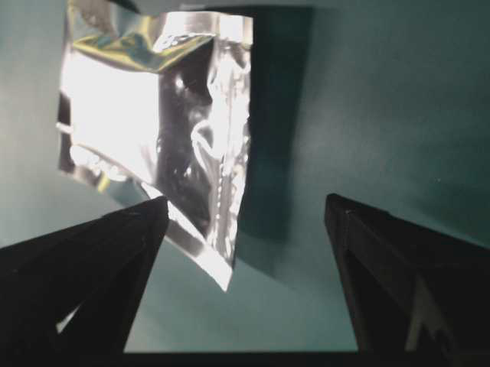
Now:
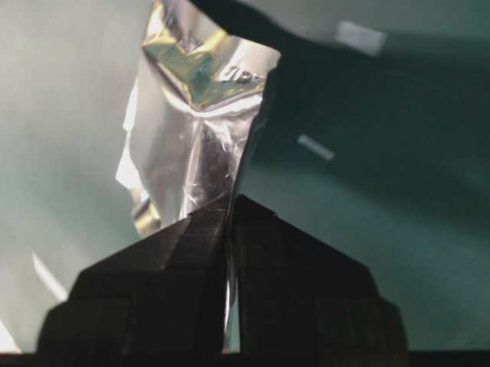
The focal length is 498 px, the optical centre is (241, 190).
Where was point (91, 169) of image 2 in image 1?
[52, 181]
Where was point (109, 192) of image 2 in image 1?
[66, 196]
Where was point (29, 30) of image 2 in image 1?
out of view
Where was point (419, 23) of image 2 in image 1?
out of view
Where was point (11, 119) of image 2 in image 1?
out of view
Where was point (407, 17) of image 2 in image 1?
out of view
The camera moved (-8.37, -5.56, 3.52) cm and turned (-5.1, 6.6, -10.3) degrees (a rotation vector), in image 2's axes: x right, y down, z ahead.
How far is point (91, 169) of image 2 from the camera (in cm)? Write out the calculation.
Same point in image 1: (52, 181)
Lens distortion: small
Corrected for the turn = (52, 181) rotated by (5.1, -6.6, 10.3) degrees = (-10, 94)
Disparity in x = -10 - 91 = -101 px
Pixels from centre = -10 - 241 = -251 px
Depth = (focal length · move right - pixels from centre · move ahead) / disparity = (498 · (-8.37) - (-251) · 3.52) / (-101) = (-4168.26 - (-883.52)) / (-101) = -3284.74 / (-101) = 32.5 cm
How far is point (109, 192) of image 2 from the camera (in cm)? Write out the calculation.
Same point in image 1: (66, 196)
Lens distortion: small
Corrected for the turn = (66, 196) rotated by (5.1, -6.6, 10.3) degrees = (4, 112)
Disparity in x = 4 - 109 = -105 px
Pixels from centre = 4 - 241 = -237 px
Depth = (focal length · move right - pixels from centre · move ahead) / disparity = (498 · (-8.37) - (-237) · 3.52) / (-105) = (-4168.26 - (-834.24)) / (-105) = -3334.02 / (-105) = 31.8 cm
